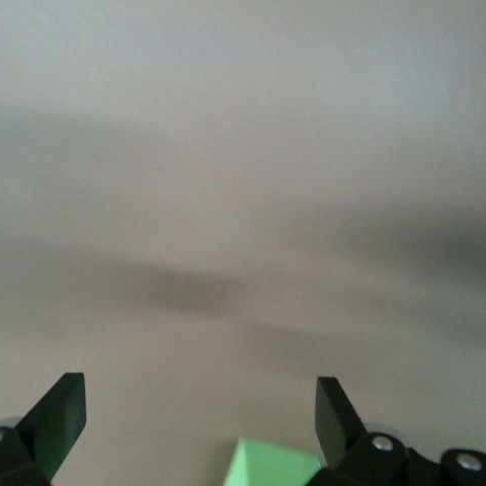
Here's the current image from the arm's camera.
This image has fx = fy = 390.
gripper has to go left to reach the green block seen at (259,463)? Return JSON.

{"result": false}

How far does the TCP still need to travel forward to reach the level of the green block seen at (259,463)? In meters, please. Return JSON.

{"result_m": 0.097}

